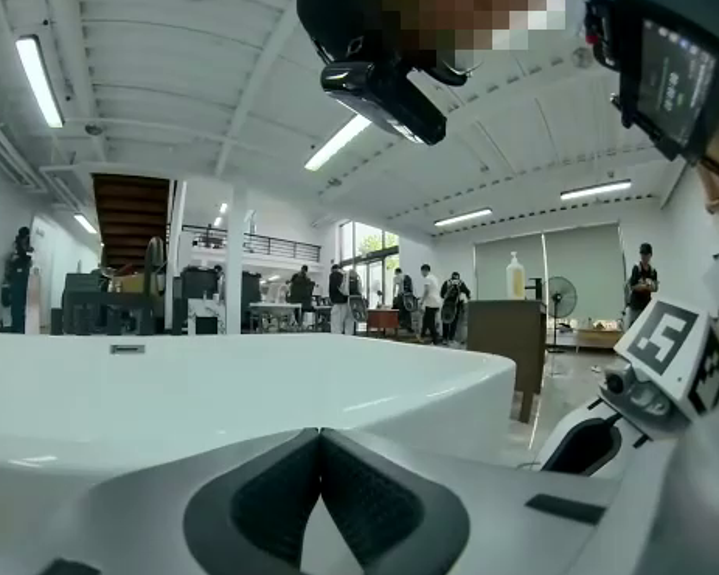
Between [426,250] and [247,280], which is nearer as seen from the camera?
[247,280]

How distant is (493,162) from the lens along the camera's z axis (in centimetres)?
319.3

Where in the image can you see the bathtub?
(128,395)

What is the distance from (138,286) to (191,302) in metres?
0.822

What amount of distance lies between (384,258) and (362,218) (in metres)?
1.327

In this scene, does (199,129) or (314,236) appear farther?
(314,236)

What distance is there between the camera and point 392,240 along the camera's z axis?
5.768 metres

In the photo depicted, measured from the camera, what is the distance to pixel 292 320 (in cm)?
369.6

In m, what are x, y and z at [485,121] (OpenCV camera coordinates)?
(1.539, -1.954, 2.423)

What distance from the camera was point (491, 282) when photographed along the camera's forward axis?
220.48 inches

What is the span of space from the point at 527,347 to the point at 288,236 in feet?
17.711

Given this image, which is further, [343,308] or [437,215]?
[437,215]

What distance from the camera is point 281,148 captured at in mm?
2869

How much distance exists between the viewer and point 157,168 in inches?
92.85

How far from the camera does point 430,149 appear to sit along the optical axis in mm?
3049

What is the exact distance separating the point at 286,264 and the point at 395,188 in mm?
3187

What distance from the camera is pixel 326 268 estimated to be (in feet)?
19.767

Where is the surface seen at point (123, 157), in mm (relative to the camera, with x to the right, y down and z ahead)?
(-3061, -1901, 2021)
